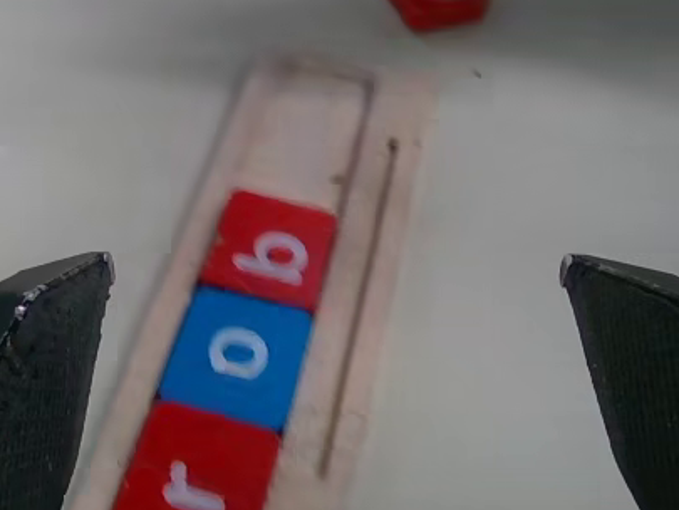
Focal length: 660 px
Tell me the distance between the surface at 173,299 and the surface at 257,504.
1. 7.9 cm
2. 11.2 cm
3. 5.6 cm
3. 5.6 cm
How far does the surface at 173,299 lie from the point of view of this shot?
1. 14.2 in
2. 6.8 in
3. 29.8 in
2. 6.8 in
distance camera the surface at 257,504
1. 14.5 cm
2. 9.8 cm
1. 14.5 cm
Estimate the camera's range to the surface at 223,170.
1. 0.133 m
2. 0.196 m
2. 0.196 m
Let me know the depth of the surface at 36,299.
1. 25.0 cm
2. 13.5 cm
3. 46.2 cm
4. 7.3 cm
4. 7.3 cm
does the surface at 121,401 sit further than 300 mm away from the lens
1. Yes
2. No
2. No
